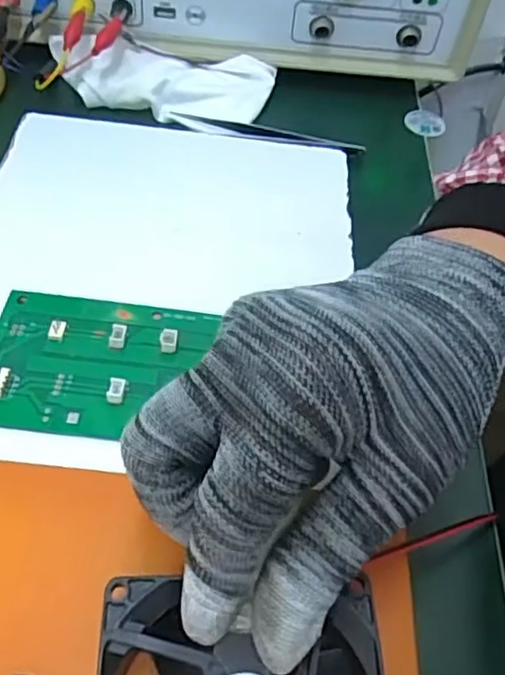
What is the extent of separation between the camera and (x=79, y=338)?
0.280 meters

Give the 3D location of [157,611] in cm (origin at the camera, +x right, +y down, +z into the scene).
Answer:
(-2.8, 7.8, 20.0)

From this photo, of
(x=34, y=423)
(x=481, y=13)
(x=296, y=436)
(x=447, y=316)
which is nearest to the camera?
(x=296, y=436)

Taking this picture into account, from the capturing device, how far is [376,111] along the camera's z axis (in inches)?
16.99

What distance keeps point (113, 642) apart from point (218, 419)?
71 mm

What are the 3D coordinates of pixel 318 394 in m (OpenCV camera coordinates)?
(0.017, 0.014, 0.165)

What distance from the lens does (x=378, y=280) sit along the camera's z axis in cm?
20.8

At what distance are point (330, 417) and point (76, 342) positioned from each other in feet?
0.487

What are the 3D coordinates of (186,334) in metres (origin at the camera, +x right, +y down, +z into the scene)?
(-0.030, -0.002, 0.287)

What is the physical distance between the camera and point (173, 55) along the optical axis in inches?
16.01

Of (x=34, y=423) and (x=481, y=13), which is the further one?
(x=481, y=13)

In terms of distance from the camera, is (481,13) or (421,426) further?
(481,13)

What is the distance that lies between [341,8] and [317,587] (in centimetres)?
35.0

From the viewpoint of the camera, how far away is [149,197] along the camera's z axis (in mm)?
400

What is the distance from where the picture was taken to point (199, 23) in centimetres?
40.3

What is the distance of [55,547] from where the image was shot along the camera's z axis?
0.748ft

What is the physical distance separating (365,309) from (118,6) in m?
0.320

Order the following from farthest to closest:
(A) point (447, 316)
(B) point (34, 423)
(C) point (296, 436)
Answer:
(B) point (34, 423)
(A) point (447, 316)
(C) point (296, 436)

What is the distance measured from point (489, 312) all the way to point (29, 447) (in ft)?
0.576

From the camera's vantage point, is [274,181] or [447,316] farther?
[274,181]

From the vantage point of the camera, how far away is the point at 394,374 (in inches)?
6.88

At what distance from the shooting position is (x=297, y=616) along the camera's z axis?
18.4 centimetres

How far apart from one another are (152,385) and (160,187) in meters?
0.169
